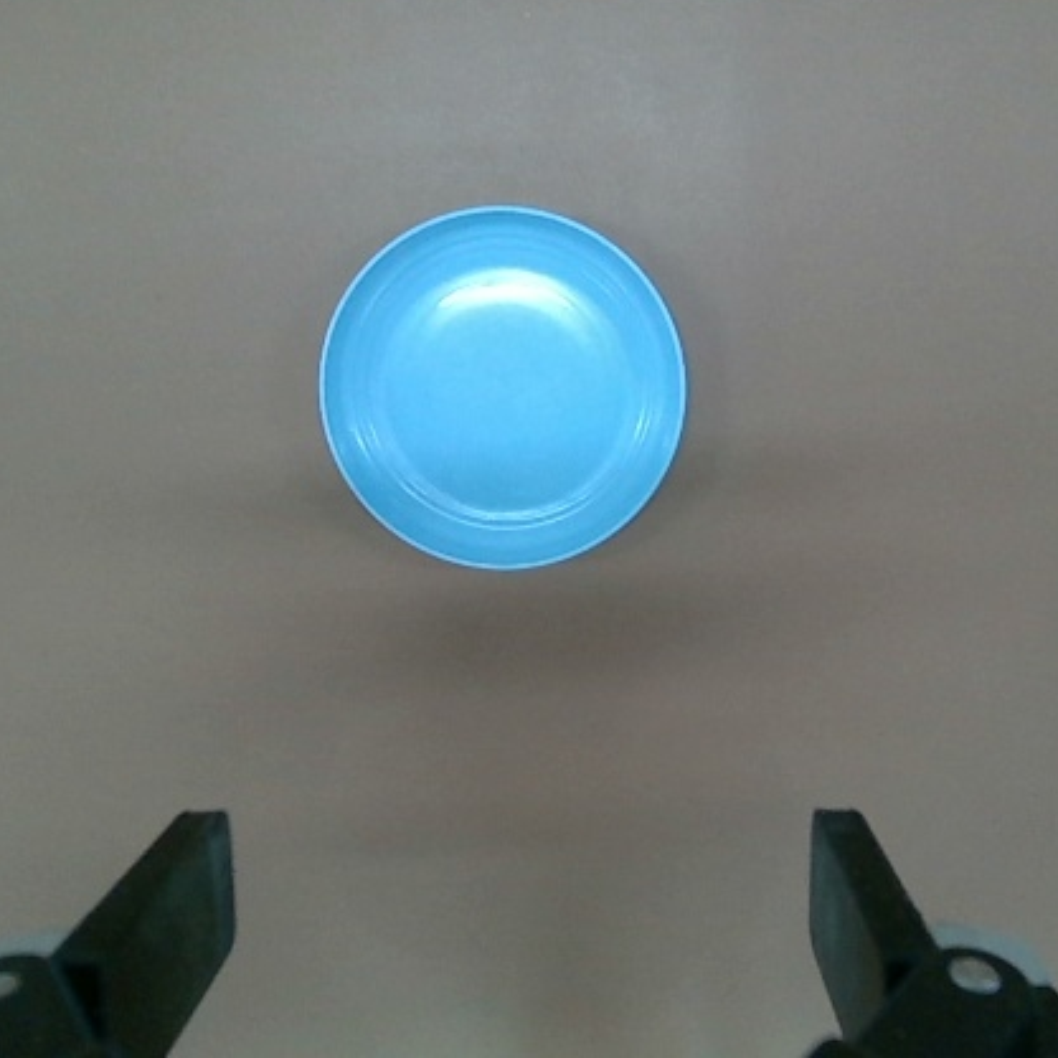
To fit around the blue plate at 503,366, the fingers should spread 196 mm.
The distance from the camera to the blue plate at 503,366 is 546 mm.
